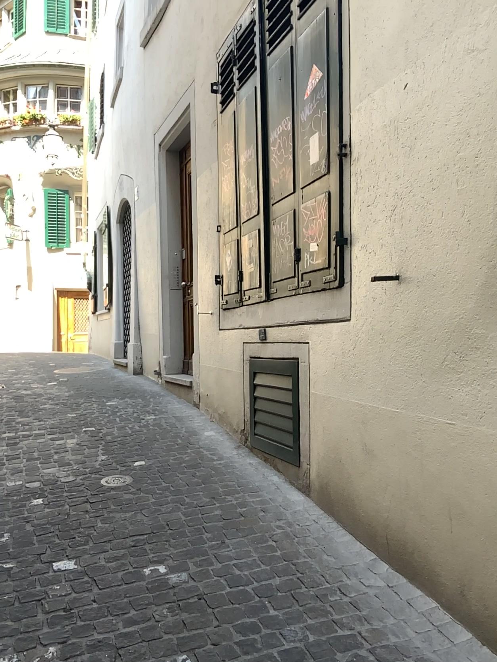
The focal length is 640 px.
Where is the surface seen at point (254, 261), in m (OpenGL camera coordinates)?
(0.04, 0.47, -4.29)

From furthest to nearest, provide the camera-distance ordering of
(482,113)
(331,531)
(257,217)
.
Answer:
(257,217), (331,531), (482,113)

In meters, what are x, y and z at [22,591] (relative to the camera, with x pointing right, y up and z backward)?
(-0.91, -1.05, -2.57)

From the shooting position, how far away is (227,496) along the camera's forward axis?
359 cm

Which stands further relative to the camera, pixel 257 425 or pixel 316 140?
pixel 257 425

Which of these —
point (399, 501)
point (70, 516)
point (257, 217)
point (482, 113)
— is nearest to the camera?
point (482, 113)

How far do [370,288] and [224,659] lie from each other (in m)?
1.61

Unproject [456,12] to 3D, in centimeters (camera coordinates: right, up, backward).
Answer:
(73, 112, -224)

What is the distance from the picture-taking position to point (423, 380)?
97.6 inches

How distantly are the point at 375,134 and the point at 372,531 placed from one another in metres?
1.78

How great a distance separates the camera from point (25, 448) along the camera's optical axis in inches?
179

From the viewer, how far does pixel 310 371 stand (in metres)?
3.51

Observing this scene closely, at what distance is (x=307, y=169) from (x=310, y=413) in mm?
1338

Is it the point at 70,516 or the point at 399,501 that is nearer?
the point at 399,501

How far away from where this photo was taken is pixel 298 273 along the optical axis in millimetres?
3619

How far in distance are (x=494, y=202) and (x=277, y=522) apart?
191 centimetres

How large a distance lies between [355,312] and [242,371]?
1.74 m

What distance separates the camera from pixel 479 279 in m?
2.16

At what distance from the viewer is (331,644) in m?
2.20

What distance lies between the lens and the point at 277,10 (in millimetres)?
4042

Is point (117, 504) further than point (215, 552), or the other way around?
point (117, 504)

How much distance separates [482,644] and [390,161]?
1873 millimetres

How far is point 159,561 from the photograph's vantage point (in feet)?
9.23
